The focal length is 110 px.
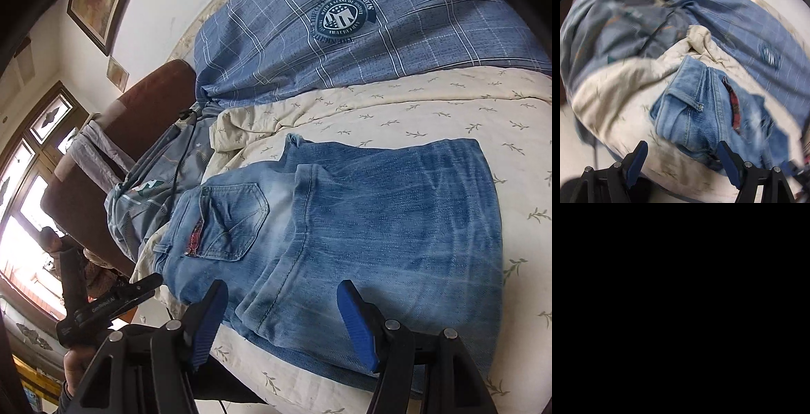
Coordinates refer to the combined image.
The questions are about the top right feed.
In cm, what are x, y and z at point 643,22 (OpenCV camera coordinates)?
(-9.6, -19.3, 20.4)

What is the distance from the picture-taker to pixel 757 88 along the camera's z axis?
0.405 metres

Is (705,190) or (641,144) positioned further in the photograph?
(705,190)

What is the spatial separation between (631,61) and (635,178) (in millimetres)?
155

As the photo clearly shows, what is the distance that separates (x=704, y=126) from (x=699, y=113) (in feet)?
0.058

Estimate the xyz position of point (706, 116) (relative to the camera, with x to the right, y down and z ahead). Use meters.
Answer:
(0.027, 0.018, 0.135)

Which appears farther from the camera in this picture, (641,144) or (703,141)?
(703,141)

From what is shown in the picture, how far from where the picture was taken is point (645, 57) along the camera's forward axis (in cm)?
21.4

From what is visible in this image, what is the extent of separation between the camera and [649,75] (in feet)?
0.573

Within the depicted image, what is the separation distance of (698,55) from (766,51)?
375mm

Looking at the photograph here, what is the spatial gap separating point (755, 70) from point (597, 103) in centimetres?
57.1

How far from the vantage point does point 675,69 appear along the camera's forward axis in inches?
9.50

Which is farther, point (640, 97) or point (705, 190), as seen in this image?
point (640, 97)

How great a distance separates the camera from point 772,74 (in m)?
0.409

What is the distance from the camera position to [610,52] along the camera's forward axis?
0.144 m

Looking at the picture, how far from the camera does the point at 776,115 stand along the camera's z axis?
0.349 meters

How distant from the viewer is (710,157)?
14.0 cm
